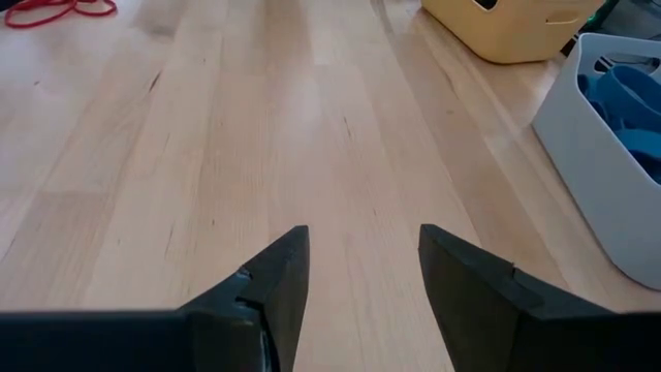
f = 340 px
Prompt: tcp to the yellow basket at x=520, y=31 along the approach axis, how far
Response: 29.7 centimetres

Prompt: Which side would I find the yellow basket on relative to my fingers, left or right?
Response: right

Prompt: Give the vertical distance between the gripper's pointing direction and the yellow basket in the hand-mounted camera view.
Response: up by 8.6 centimetres

